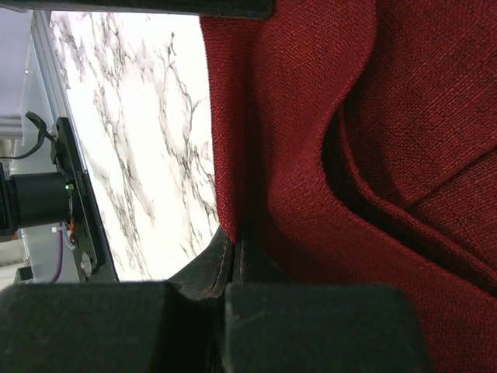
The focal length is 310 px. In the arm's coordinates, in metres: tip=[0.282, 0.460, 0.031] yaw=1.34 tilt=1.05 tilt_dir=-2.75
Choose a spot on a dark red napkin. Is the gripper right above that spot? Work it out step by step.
Dark red napkin: at (354, 118)
Spot straight below the gripper: (254, 224)
Offset right in the image: about 0.058 m
Offset up in the image: about 0.047 m
Image right, in the arm's axes = (cos(yaw), sin(yaw)) = (cos(1.34), sin(1.34)) = (0.229, 0.973)
Image up, in the arm's axes = (-sin(yaw), cos(yaw)) = (-0.973, 0.229)
Move = offset right * image right + offset up * image up = 0.058 * (0.229, 0.973) + 0.047 * (-0.973, 0.229) = (-0.032, 0.067) m
Target = tip + move = (0.282, 0.460) + (-0.032, 0.067) = (0.250, 0.527) m
Distance to move = sqrt((-0.032)^2 + 0.067^2) = 0.074 m
Lined up (within 0.02 m)? 0.074 >= 0.02, so no
